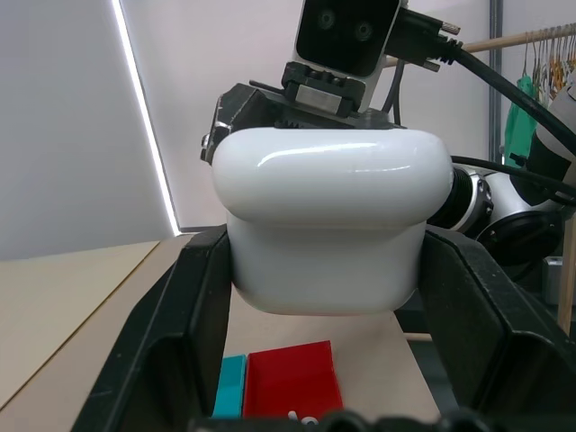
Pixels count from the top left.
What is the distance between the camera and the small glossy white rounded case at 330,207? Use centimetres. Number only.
7.5
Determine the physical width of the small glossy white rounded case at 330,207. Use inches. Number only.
1.8
